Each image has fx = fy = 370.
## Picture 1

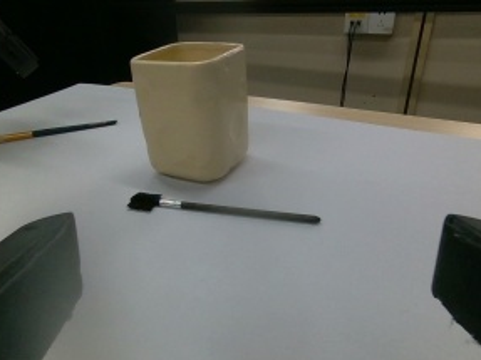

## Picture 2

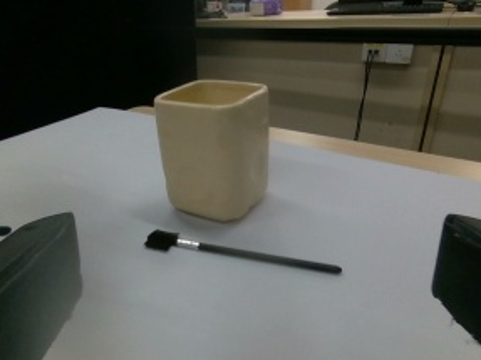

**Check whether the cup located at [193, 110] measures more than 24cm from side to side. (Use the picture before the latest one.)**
No

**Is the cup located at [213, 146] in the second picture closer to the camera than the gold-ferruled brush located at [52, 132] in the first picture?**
Yes

